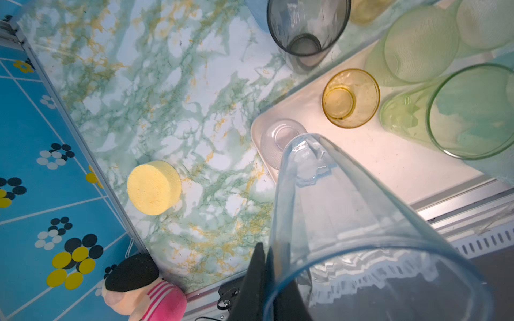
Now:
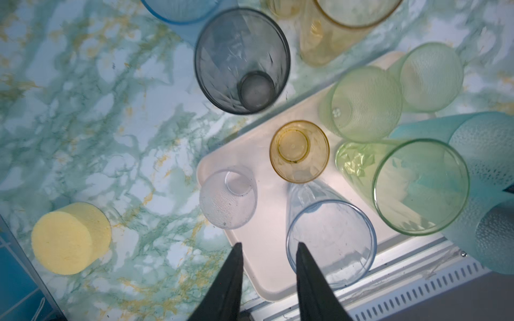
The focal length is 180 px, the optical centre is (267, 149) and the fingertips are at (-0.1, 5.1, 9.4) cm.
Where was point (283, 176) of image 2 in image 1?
[335, 123]
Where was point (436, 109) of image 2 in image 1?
[495, 46]
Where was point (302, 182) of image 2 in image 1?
[351, 127]
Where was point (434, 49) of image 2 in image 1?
out of view
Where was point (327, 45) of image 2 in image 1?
out of view
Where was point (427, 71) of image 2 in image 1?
[486, 8]
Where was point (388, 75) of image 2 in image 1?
[445, 14]
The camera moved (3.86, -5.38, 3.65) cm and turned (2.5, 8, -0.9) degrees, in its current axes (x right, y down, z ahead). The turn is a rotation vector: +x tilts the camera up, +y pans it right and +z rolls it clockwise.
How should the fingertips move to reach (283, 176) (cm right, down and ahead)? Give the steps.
Same point in image 1: (335, 123)
Lens distortion: small, but non-square pixels can throw off triangulation
Depth by eye ~ 22.4 cm
Right of the camera ~ 1.9 cm
Down from the camera ~ 3.2 cm
Offset = (right, down, depth) - fingertips = (1.9, 3.2, 22.4) - (-0.1, 5.1, 9.4) = (2.0, -1.9, 13.0) cm
Between the fingers? no
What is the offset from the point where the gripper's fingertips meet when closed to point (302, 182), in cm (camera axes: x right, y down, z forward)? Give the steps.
Same point in image 1: (351, 127)
Lens distortion: small, but non-square pixels can throw off triangulation
Depth by eye ~ 22.4 cm
Right of the camera ~ 4.3 cm
Down from the camera ~ 3.8 cm
Offset = (right, down, depth) - fingertips = (4.3, 3.8, 22.4) - (-0.1, 5.1, 9.4) = (4.4, -1.3, 13.0) cm
Between the fingers? no
